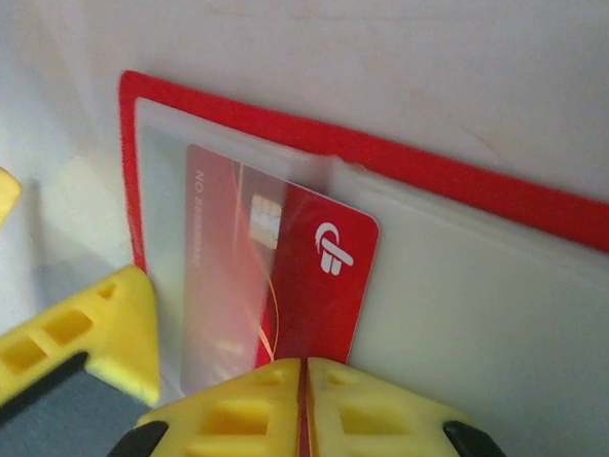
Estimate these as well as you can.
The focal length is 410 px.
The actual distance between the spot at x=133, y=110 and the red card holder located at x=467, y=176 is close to 98 mm.
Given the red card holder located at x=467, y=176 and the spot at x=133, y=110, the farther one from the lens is the spot at x=133, y=110.
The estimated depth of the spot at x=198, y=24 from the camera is 100 mm.
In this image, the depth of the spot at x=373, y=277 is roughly 86 mm.
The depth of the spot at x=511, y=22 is 61 mm.
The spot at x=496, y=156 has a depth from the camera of 66 mm.
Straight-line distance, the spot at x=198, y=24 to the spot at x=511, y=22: 72 mm.
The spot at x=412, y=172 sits 74 mm from the camera.
